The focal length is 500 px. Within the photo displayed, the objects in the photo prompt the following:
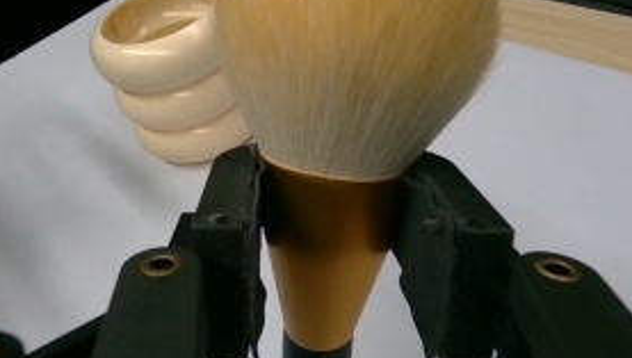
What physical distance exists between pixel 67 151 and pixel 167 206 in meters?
0.12

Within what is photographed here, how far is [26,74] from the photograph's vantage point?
0.48 meters

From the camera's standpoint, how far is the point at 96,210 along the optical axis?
0.34 meters

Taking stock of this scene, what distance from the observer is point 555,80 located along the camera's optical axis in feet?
1.13

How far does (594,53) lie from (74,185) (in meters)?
0.41

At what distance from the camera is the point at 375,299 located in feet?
0.86

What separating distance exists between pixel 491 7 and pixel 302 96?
0.105 ft

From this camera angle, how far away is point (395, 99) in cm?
7.5

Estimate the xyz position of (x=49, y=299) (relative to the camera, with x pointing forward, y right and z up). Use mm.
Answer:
(295, -163, -74)

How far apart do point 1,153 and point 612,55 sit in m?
0.49

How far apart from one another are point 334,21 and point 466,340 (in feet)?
0.17

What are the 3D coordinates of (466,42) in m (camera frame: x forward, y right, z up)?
(0.074, 0.022, 0.020)

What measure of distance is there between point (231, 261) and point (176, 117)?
10.09 inches

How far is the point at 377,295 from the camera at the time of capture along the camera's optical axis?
0.861 ft

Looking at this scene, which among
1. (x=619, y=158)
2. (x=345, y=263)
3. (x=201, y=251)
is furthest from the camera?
(x=619, y=158)

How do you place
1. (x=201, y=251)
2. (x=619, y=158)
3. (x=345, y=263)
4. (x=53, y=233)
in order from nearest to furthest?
1. (x=201, y=251)
2. (x=345, y=263)
3. (x=619, y=158)
4. (x=53, y=233)

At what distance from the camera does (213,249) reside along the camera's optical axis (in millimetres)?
69

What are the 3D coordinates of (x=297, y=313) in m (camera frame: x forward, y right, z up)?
(0.095, -0.004, -0.025)

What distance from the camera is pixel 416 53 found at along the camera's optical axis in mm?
71

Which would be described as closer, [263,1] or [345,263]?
[263,1]

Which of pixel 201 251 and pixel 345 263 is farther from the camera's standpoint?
pixel 345 263

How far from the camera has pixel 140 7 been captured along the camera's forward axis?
1.083 feet
